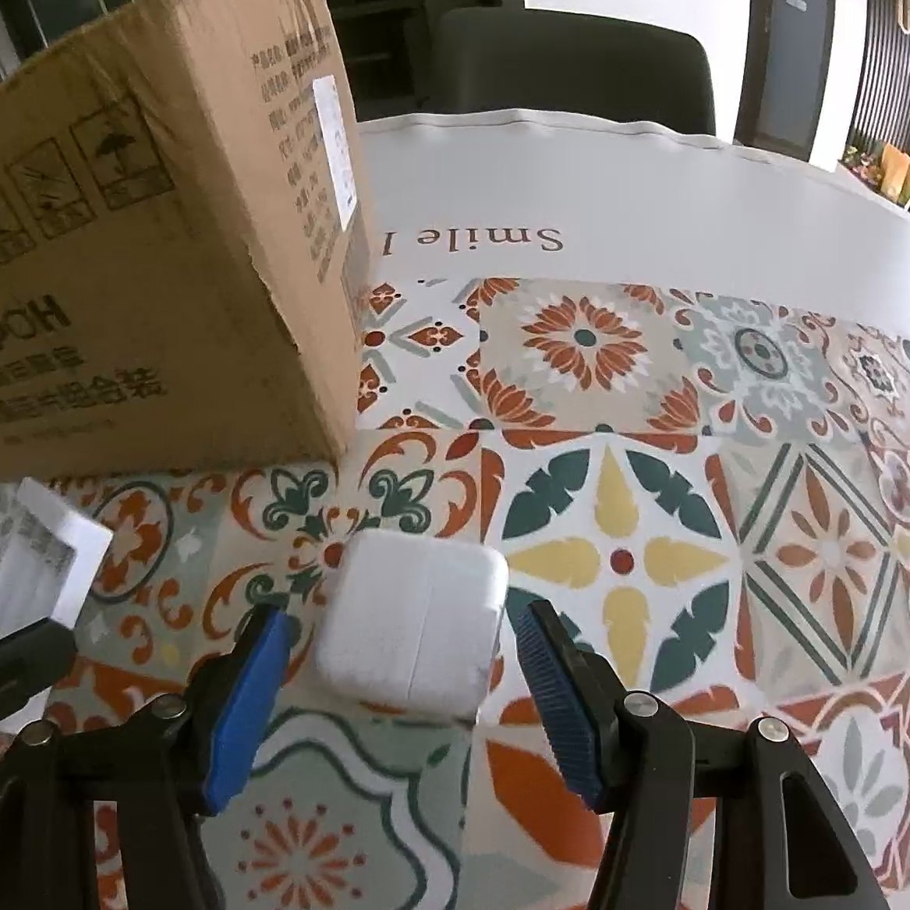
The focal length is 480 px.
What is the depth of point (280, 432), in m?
0.150
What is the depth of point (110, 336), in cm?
10.9
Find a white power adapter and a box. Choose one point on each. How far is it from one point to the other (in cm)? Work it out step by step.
White power adapter: pixel (408, 635), depth ≈ 10.5 cm
Box: pixel (122, 273), depth ≈ 9.1 cm
Offset in the image plane ≈ 10.7 cm
Depth offset = 10.5 − 9.1 = 1.4 cm
Total distance = √(offset in the image plane² + depth offset²) = √(10.7² + 1.4²) = 10.8 cm
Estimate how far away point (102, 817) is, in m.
0.114
